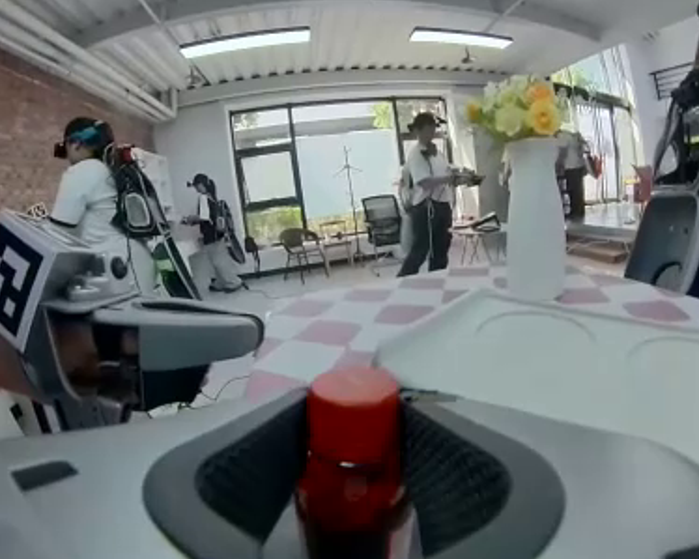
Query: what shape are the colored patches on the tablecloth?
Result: They're squares in a checkered pattern.
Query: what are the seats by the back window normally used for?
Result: They're chairs, used for sitting on.
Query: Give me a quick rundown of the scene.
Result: It's a bright indoor workspace with big windows and a metal-ribbed ceiling, seen from a gripper over a table. Several people wearing headgear are around the room, some with backpack-style gear. There are also a few chairs in the background.
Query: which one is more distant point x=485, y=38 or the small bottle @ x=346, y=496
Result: point x=485, y=38
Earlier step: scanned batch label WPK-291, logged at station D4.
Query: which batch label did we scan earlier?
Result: The batch label scanned was WPK-291.
